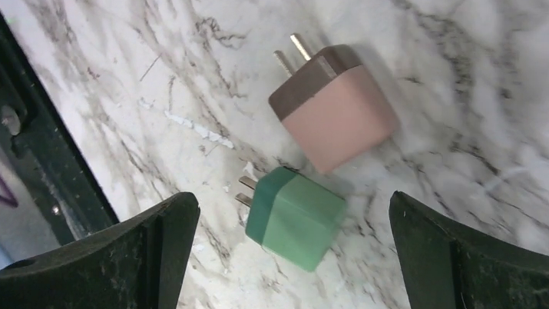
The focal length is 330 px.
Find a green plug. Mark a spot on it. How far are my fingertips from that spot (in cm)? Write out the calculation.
Where the fingertips would meet: pixel (291, 199), depth ~ 14.9 cm
Green plug: pixel (295, 216), depth ~ 16.8 cm
Ahead = object depth - fingertip depth = 16.8 - 14.9 = 1.9 cm
Right of the fingertips ~ 0.1 cm
Down from the fingertips ~ 1.1 cm
Distance = sqrt(ahead**2 + right**2 + down**2) = sqrt(1.9**2 + 0.1**2 + 1.1**2) = 2.2 cm
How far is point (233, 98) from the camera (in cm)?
19.7
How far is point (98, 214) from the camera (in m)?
0.318
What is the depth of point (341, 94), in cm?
13.5
